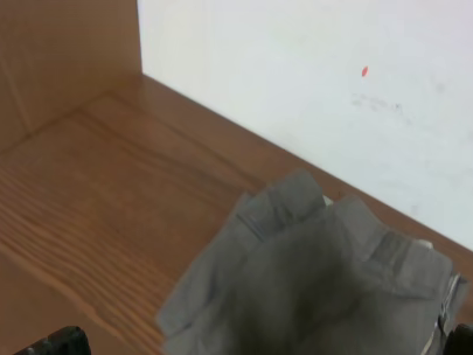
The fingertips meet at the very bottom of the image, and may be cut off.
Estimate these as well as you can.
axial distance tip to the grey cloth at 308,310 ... 22.8 cm
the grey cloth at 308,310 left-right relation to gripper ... right
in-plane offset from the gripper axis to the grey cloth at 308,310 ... right 4.0 cm, down 18.5 cm
